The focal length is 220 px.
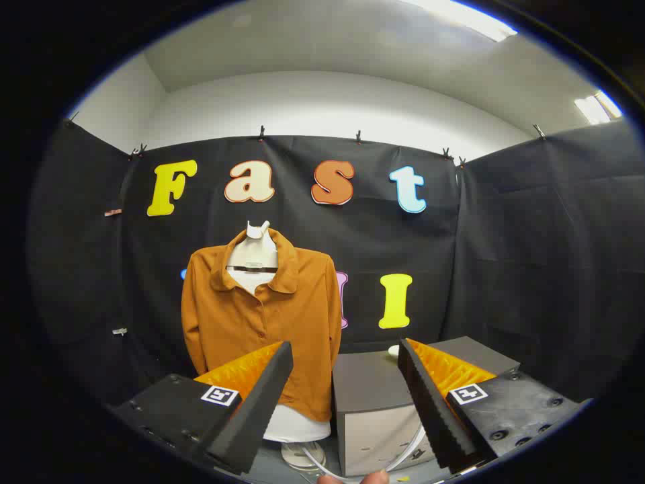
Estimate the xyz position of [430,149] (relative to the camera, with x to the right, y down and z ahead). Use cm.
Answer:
(62.1, -64.6, 108.9)

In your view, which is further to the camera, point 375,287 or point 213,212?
point 375,287

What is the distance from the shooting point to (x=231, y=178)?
0.922m

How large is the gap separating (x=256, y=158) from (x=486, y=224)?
1.196m

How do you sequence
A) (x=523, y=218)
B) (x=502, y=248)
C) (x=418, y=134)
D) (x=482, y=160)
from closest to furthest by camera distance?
(x=523, y=218)
(x=502, y=248)
(x=482, y=160)
(x=418, y=134)

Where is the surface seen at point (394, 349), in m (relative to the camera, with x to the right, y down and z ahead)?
(0.218, 0.388, 0.584)

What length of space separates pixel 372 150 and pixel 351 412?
3.949 ft

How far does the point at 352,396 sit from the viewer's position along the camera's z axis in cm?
38.6

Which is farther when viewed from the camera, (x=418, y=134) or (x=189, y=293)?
(x=418, y=134)

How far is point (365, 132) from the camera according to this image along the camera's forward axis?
105.4 cm

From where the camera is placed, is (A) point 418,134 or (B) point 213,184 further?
(A) point 418,134

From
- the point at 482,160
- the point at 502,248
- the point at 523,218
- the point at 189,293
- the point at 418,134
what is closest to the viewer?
the point at 189,293

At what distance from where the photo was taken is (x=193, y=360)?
45.3cm

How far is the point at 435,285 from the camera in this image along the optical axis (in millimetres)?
1023

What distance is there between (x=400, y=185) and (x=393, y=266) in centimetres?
46.6

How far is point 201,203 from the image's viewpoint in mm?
888

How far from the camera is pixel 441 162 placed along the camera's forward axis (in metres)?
1.066

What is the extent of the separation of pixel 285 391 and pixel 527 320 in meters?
0.995

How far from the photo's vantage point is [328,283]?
0.540 metres

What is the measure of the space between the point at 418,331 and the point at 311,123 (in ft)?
4.601

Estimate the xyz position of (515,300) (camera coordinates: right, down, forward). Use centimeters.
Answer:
(85.0, 29.4, 66.0)

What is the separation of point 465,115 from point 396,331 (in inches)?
73.01

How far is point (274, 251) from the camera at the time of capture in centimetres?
54.5
